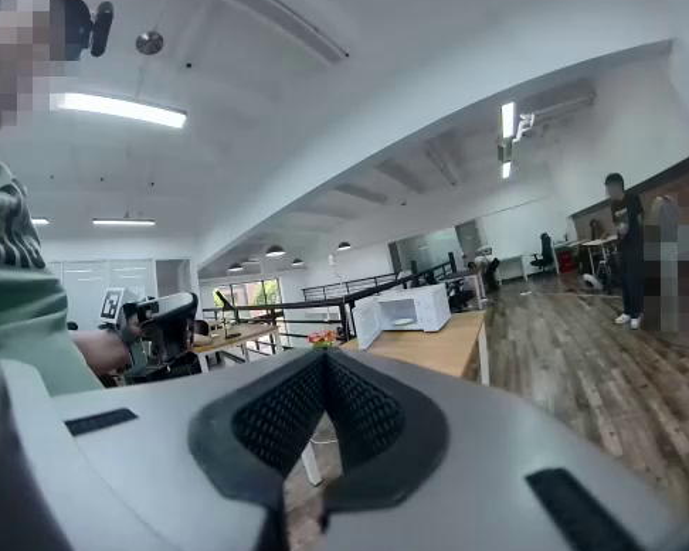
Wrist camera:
The distance of the surface at (241, 235) from the surface at (420, 299) is about 9.7 feet.
Of the surface at (228, 95) and the surface at (138, 235), nearest the camera position is the surface at (228, 95).
The depth of the surface at (236, 94) is 6.3 feet.
From the lens, the surface at (291, 95) is about 6.9 feet away.
Seen from the camera, the surface at (202, 252) lies at a depth of 15.4 feet.
The depth of the surface at (420, 299) is 4.3 feet.
The depth of the surface at (241, 235) is 10.5 feet.
The real-world distance between the surface at (236, 94) and the surface at (291, 95) is approximately 2.4 feet.
